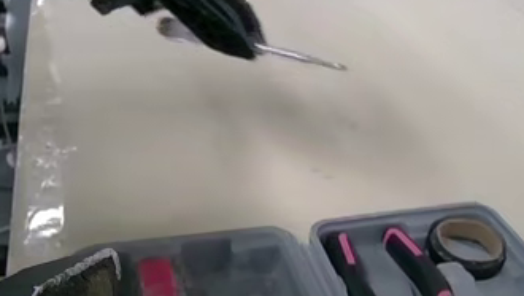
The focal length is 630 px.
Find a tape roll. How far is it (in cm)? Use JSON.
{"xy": [453, 231], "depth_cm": 35.0}
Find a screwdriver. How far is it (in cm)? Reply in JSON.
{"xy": [170, 27], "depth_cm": 42.2}
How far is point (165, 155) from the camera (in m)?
0.44
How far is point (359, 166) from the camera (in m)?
0.45
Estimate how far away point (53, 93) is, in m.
0.50
